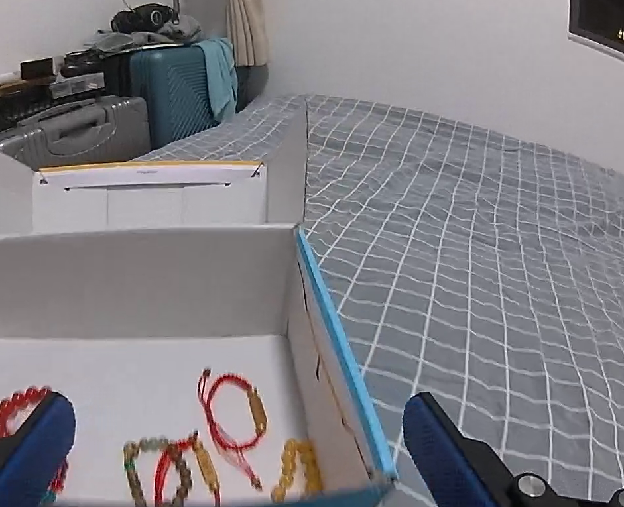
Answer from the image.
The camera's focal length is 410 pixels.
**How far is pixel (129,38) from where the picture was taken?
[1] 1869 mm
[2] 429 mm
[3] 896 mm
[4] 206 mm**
3

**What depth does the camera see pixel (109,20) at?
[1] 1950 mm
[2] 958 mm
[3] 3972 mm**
2

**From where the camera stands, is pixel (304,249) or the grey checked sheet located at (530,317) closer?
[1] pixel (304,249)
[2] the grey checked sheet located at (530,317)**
1

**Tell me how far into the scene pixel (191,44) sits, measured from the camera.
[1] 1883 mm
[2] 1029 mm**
2

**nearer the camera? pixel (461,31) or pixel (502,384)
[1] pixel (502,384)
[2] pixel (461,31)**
1

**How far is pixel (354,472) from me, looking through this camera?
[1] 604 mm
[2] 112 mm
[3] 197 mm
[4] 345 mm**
3

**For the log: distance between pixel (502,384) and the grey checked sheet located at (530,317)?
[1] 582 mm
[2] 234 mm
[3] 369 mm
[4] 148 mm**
4

